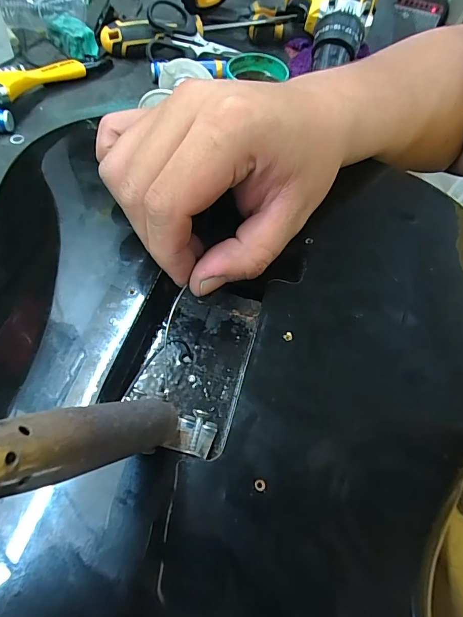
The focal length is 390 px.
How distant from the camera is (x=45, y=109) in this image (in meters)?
0.33

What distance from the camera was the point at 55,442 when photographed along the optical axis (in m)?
0.09

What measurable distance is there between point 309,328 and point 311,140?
89 mm

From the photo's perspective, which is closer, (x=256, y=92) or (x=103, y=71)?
(x=256, y=92)

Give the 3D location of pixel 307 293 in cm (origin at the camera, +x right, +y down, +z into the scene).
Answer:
(3.9, -0.8, 20.2)

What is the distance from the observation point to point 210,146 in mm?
149

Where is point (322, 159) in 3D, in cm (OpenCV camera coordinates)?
(4.5, -7.4, 18.4)

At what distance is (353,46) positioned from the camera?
361mm

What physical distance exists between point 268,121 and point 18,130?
0.872ft

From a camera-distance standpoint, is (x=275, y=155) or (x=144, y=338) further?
(x=144, y=338)

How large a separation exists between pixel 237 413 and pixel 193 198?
0.09m

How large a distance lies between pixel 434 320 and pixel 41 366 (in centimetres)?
18.7

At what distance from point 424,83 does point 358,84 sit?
0.08 metres

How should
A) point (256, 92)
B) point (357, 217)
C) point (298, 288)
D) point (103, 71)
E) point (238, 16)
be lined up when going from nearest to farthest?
point (256, 92) → point (298, 288) → point (357, 217) → point (103, 71) → point (238, 16)

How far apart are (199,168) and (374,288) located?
0.375ft

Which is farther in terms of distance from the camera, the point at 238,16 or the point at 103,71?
the point at 238,16

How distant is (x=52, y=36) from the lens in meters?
0.38

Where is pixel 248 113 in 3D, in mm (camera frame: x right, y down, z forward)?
(7, -79, 149)

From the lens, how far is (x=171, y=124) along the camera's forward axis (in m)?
0.16

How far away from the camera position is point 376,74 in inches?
9.47

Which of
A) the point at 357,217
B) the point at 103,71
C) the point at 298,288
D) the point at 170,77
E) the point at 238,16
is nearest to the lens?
the point at 298,288

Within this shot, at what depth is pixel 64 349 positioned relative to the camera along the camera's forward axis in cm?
17.6

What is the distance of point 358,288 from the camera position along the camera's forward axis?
0.21 meters
